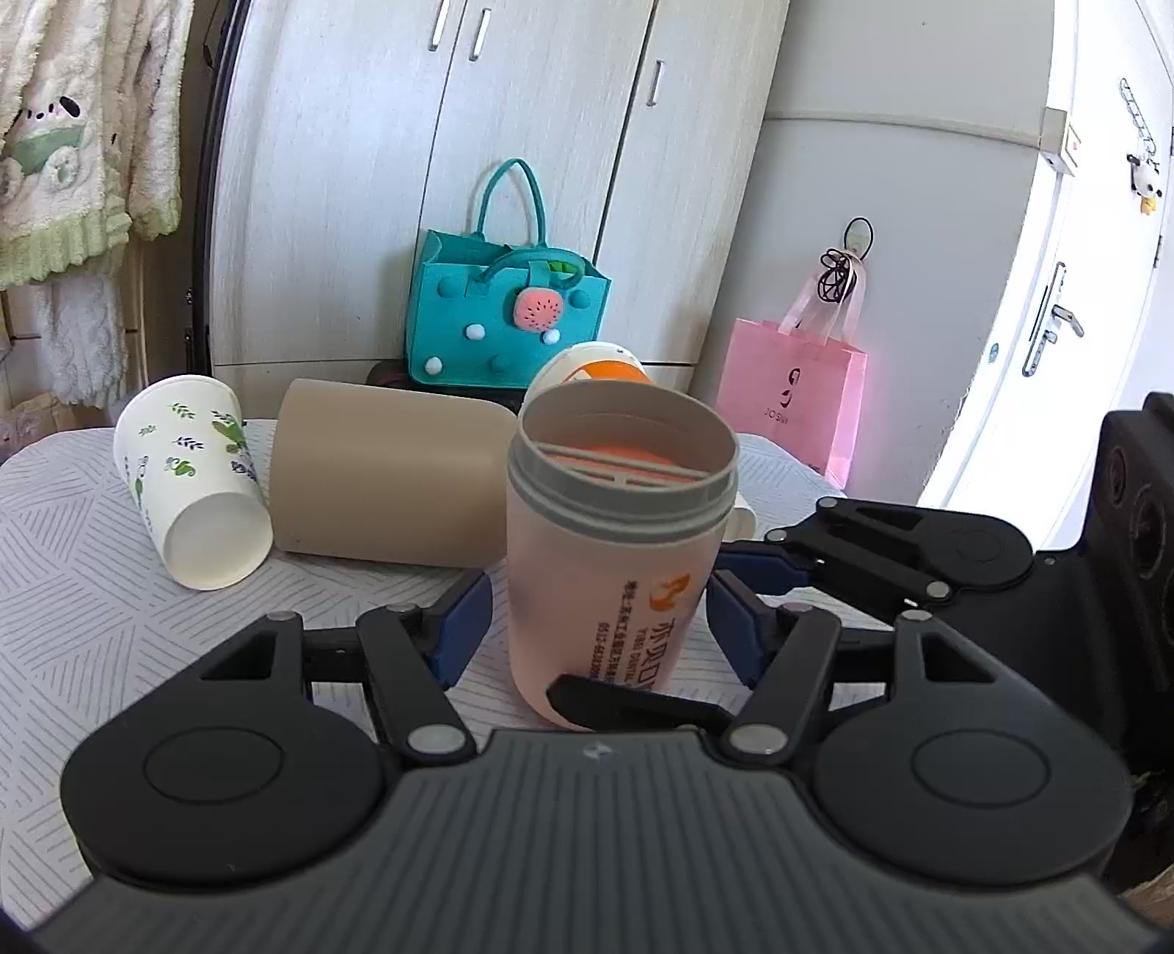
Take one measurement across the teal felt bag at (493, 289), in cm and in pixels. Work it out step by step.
Physical size ≈ 26.8 cm
Edges: (404, 352), (555, 247)
Size in pixels = sqrt((555 - 404)^2 + (352 - 247)^2) = 184 px
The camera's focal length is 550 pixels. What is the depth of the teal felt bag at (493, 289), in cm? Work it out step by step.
Depth = focal length * physical size / size in pixels = 550 * 26.8 / 184 = 80.1 cm
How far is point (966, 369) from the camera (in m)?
0.691
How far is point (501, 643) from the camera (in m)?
0.205
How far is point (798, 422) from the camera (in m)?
0.918
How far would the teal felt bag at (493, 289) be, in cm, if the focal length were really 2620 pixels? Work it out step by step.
Depth = focal length * physical size / size in pixels = 2620 * 26.8 / 184 = 381.6 cm
